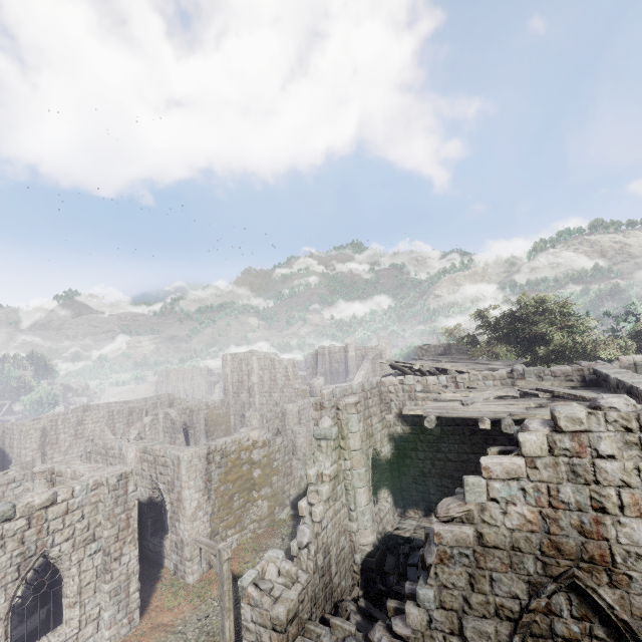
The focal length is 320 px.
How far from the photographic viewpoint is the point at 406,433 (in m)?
16.6

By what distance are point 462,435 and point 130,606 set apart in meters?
16.0

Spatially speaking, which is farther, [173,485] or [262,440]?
[262,440]

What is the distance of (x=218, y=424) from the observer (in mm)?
41250

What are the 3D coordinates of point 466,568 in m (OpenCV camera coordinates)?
(2.82, 4.77, 6.19)

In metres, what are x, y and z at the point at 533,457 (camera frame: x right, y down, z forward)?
(3.86, 2.49, 5.84)

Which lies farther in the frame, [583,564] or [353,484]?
[353,484]

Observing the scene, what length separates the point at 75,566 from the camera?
39.3ft

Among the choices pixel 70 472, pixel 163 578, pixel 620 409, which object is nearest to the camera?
pixel 620 409

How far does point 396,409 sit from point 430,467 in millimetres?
3162

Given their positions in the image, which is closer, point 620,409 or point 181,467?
point 620,409

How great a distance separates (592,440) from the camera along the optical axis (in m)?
5.46

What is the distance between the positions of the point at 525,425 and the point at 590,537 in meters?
1.90

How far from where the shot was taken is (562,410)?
5621 millimetres

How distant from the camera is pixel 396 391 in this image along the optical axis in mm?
16984

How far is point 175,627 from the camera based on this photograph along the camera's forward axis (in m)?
13.0

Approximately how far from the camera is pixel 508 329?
25.4 metres

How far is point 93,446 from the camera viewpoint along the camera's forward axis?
2223 cm

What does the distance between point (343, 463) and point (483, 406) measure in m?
5.30

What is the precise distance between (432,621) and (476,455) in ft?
32.8

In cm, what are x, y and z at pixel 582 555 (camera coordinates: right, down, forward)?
(442, 396, 543)

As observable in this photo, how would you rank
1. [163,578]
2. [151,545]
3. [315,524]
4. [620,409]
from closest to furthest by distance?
[620,409]
[315,524]
[163,578]
[151,545]

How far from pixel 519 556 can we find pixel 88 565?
49.3ft
